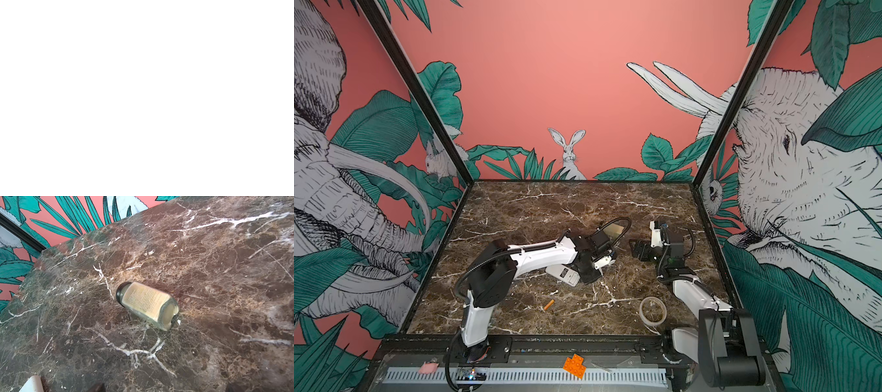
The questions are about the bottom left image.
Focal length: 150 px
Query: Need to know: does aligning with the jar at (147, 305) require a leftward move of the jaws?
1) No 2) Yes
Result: 2
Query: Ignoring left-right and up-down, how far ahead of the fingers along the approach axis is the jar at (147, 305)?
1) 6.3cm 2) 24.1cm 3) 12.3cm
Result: 3
